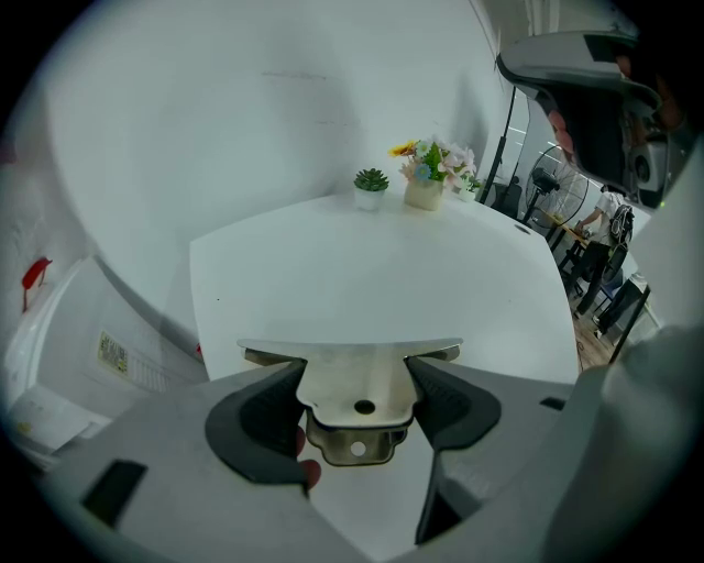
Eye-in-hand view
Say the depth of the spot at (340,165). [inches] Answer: 17.3
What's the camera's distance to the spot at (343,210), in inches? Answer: 13.7
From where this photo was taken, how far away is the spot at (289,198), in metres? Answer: 0.397
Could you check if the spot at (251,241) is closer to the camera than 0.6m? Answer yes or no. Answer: yes
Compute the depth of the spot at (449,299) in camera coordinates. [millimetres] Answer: 183
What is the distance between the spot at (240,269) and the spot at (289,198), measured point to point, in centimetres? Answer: 28.6
